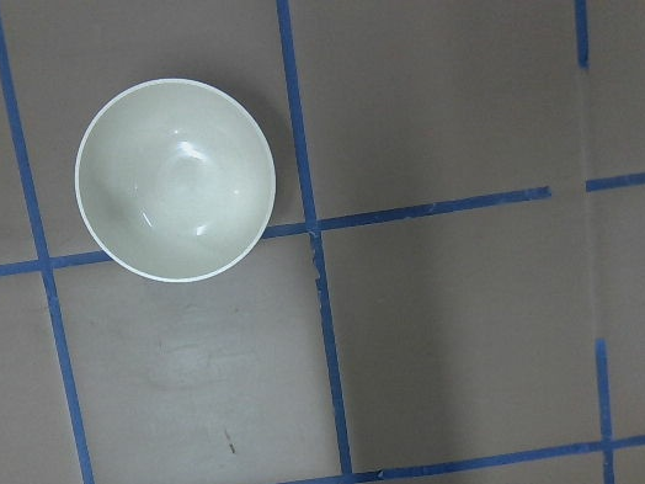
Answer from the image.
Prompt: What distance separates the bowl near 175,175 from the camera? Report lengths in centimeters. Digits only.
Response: 49.7

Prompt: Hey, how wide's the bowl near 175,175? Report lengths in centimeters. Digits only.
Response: 15.3

